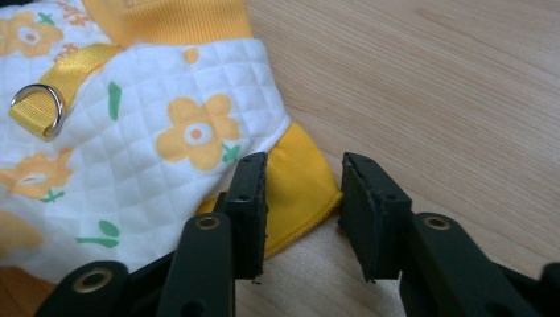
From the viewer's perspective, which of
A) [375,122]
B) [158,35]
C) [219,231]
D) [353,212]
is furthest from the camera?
[375,122]

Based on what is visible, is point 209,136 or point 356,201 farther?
point 209,136

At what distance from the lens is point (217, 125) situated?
9.6 centimetres

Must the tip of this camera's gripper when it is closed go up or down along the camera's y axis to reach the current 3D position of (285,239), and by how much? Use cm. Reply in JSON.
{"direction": "down", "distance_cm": 2.0}

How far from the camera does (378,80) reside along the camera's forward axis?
5.40 inches

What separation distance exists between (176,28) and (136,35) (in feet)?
0.07

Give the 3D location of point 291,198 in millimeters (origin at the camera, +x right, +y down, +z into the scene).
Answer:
(4, 13, 92)

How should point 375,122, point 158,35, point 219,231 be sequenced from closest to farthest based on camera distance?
point 219,231 < point 158,35 < point 375,122

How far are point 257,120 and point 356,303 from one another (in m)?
0.07

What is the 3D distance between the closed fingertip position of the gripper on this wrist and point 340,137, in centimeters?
2.5

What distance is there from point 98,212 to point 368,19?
6.14 inches

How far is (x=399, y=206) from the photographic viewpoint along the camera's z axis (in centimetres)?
6.7

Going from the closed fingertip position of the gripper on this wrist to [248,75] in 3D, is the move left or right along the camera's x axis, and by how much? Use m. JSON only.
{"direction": "left", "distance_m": 0.019}

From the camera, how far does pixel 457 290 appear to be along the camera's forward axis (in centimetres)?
4.7

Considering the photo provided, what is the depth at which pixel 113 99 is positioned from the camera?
11.1 cm

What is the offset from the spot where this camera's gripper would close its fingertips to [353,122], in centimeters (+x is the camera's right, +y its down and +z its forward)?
(2.4, -2.2, 1.4)

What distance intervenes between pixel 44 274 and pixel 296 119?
0.338 feet

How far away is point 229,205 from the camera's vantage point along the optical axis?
2.70 inches

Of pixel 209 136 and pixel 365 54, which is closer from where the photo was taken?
pixel 209 136

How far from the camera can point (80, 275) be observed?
55 millimetres

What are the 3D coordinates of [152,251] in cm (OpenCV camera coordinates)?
(-3.8, 2.8, 8.6)

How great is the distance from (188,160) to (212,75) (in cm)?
3.0

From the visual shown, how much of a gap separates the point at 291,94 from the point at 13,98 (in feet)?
0.36

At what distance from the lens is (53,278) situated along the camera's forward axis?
0.276 ft

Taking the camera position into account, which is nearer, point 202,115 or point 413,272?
point 413,272

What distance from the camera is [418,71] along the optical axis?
0.453ft

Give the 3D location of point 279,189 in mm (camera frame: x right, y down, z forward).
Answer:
(0, 10, 92)
